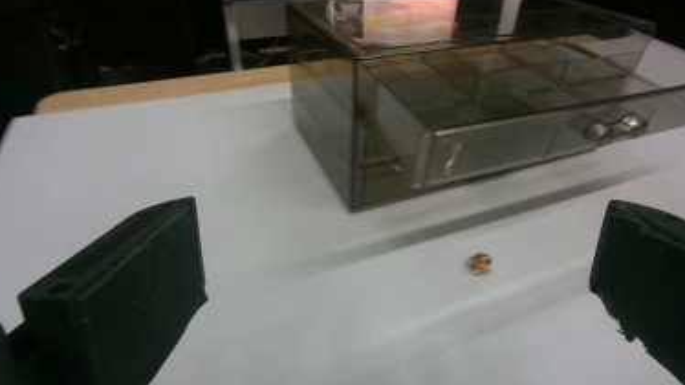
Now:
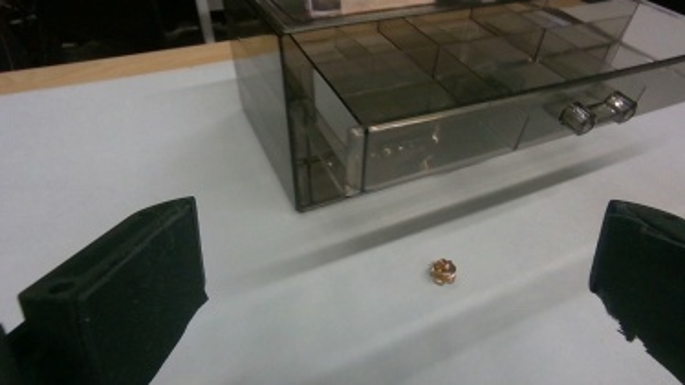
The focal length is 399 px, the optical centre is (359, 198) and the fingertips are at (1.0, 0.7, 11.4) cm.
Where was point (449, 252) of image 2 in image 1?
[484, 248]
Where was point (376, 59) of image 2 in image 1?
[418, 84]
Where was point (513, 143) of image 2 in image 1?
[543, 153]
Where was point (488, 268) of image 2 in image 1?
[519, 263]
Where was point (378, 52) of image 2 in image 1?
[420, 77]
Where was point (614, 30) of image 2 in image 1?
[627, 64]
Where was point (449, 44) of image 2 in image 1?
[484, 73]
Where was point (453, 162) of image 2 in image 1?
[496, 165]
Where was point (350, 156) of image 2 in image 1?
[419, 155]
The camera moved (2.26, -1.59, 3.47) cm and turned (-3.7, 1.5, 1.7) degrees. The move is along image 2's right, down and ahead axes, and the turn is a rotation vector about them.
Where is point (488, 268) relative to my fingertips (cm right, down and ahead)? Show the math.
Same point in image 1: (519, 263)
Lens distortion: small
Corrected for the turn = (519, 263) rotated by (3.7, -1.5, -1.7) degrees = (507, 232)
Parallax in y = 232 − 268 = -36 px
Pixels from centre = 232 − 198 = 34 px
Depth = (focal length × move down − pixels from centre × move ahead) ÷ parallax = (399 × (-1.59) − 34 × 3.47) ÷ (-36) = (-634.41 − 117.98) ÷ (-36) = -752.39 ÷ (-36) = 20.9 cm
Right of the camera = (x − centre x) × depth ÷ focal length = (488 − 359) × 20.9 ÷ 399 = 6.8 cm
Down from the camera = (y − centre y) × depth ÷ focal length = (268 − 198) × 20.9 ÷ 399 = 3.7 cm
Offset = (right, down, depth) − fingertips = (6.8, 3.7, 20.9) − (1.0, 0.7, 11.4) = (5.8, 3.0, 9.5) cm
Between the fingers? no
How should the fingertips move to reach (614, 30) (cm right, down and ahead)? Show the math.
Same point in image 1: (627, 64)
Lens distortion: small
Corrected for the turn = (627, 64) rotated by (3.7, -1.5, -1.7) degrees = (614, 29)
Parallax in y = 29 − 30 = -1 px, too small to triangulate
Depth ≈ 25.0 cm
Right of the camera ≈ 16.2 cm
Down from the camera ≈ -10.7 cm
Offset = (right, down, depth) − fingertips = (16.2, -10.7, 25.0) − (1.0, 0.7, 11.4) = (15.2, -11.4, 13.6) cm
Between the fingers? no
